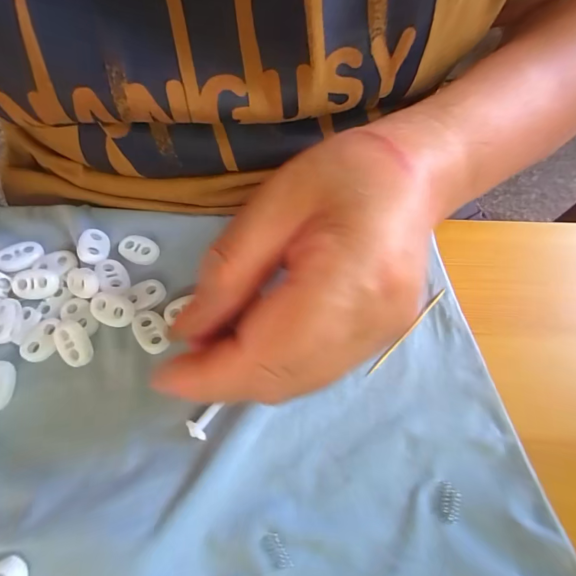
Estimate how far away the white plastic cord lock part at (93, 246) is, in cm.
18.3
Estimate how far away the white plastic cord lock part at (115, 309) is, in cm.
16.6
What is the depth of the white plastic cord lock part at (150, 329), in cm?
16.6
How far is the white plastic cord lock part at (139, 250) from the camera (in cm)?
18.6
